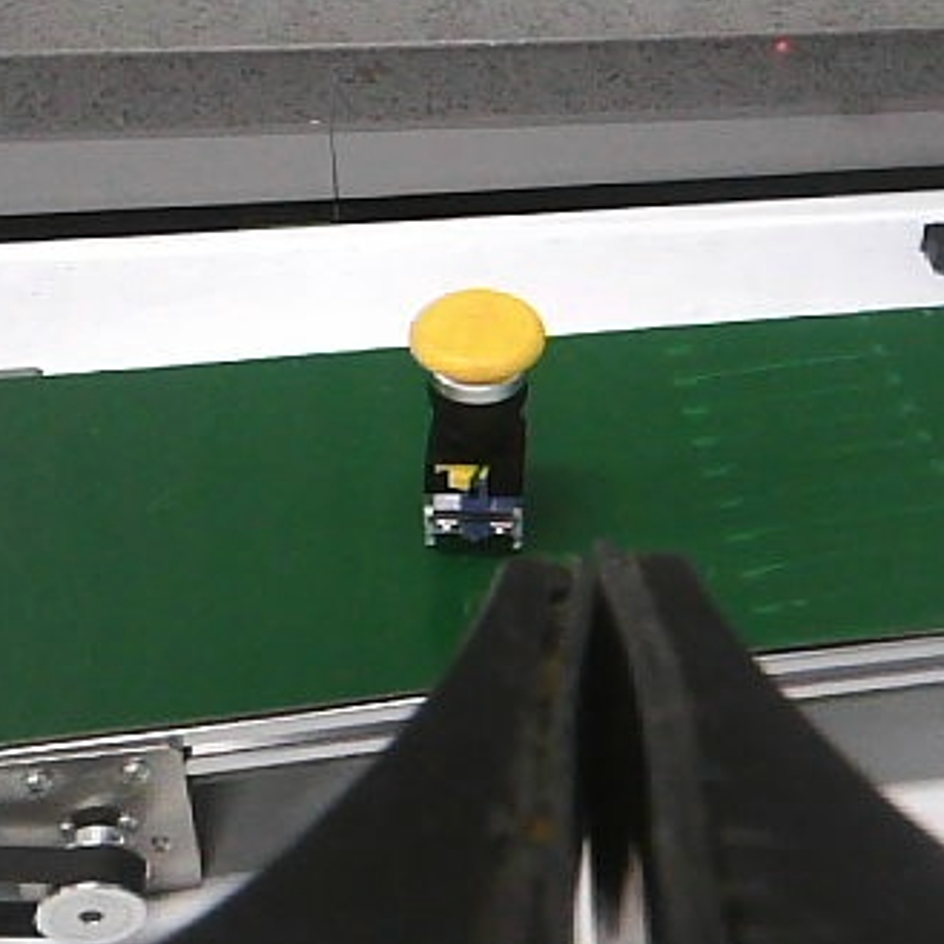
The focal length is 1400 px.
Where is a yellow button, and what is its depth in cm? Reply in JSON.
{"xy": [477, 334], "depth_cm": 39.2}
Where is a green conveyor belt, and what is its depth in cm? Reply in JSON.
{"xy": [119, 549], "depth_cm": 42.1}
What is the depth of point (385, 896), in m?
0.07
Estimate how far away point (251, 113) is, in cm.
63.4
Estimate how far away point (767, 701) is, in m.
0.09
